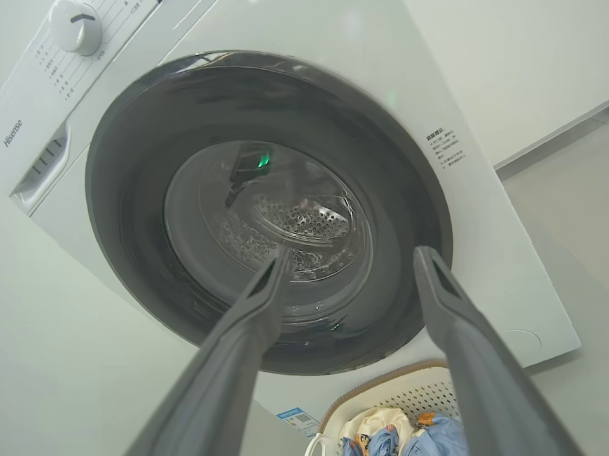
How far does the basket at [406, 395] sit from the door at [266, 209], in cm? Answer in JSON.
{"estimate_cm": 40.2}
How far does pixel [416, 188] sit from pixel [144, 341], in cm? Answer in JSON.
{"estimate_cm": 124.0}
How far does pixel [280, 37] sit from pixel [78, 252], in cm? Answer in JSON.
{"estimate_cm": 43.6}
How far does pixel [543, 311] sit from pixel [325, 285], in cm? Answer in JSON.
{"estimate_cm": 33.6}
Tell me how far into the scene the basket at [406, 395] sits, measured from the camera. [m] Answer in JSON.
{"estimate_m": 0.510}
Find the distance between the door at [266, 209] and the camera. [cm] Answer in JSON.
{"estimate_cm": 47.3}
